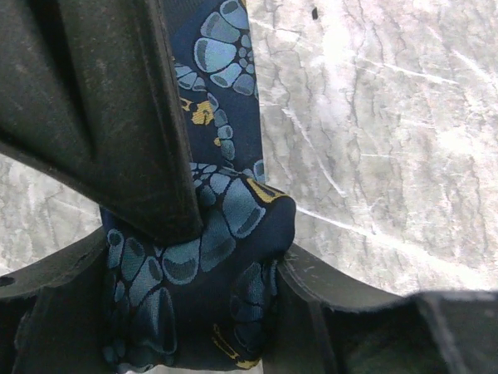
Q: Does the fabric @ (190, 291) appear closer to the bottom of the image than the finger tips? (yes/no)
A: Yes.
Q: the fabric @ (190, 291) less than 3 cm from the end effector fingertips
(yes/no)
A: No.
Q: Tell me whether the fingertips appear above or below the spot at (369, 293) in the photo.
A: Above.
